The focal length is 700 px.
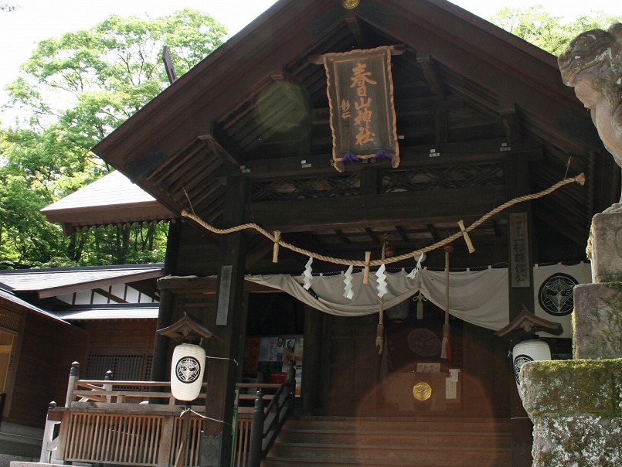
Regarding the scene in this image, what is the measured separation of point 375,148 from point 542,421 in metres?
6.08

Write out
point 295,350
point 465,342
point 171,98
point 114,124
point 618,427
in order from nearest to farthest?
1. point 618,427
2. point 171,98
3. point 465,342
4. point 295,350
5. point 114,124

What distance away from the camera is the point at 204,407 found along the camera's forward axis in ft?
33.3

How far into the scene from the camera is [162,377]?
12.5 metres

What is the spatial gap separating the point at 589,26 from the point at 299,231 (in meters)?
19.6

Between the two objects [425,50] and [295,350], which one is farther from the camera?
[295,350]

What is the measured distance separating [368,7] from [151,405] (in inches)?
258

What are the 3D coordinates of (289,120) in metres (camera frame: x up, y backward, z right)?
(1.61, -9.89, -0.31)

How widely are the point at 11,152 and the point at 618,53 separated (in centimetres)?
2783

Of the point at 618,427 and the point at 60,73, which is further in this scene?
the point at 60,73

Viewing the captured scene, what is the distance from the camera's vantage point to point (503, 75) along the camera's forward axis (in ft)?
25.6

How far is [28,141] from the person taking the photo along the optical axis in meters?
28.3

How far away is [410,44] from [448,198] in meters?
1.94

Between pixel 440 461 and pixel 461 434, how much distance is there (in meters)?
0.78

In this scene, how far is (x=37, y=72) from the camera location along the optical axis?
28.8 m

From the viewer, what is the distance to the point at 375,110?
28.6 feet

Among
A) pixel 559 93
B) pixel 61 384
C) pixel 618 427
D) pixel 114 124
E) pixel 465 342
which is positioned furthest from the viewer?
pixel 114 124

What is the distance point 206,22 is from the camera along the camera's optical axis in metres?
28.9

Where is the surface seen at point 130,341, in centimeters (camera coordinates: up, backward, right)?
(-253, -1668, -423)

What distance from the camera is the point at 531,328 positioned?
7.31 m

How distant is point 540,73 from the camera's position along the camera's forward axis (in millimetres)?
7417

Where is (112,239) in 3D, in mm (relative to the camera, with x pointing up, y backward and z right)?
(-224, -28496, -8016)

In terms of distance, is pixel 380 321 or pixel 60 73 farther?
pixel 60 73
